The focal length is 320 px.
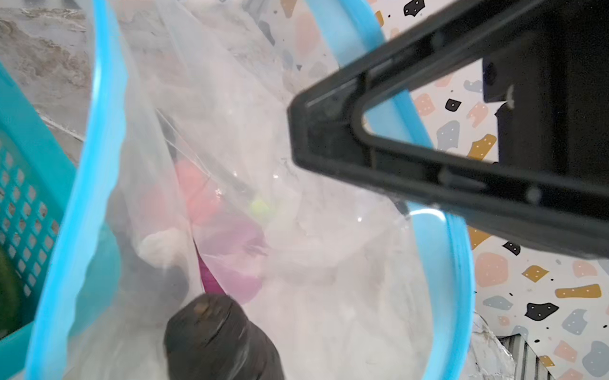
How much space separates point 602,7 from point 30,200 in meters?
0.22

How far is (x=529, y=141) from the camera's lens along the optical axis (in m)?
0.10

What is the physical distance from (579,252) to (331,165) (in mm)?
55

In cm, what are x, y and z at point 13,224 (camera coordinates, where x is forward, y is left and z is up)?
(16.1, 16.8, -1.7)

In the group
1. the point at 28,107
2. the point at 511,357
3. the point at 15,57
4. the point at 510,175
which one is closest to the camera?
the point at 510,175

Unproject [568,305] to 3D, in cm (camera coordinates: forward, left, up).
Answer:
(54.7, -40.4, -17.2)

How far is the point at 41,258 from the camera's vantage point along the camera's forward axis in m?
0.16

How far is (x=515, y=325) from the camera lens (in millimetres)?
589

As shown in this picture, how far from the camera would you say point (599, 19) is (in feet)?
0.26

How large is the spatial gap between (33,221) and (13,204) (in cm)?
1.7

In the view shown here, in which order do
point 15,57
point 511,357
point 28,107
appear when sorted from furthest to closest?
1. point 511,357
2. point 15,57
3. point 28,107

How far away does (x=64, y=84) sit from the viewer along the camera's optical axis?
295 millimetres

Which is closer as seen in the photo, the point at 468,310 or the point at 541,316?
the point at 468,310

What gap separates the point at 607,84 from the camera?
7.7 centimetres

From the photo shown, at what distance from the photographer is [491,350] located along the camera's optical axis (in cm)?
50.8

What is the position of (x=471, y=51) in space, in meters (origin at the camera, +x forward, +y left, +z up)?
(0.083, -0.036, 0.028)

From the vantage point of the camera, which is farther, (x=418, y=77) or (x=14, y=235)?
(x=14, y=235)

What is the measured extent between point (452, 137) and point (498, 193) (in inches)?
20.87

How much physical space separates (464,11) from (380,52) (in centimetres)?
1.6

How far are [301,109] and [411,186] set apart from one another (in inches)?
1.12

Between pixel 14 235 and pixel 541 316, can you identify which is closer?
pixel 14 235

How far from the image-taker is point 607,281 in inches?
20.49

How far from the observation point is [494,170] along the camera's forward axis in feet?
0.23
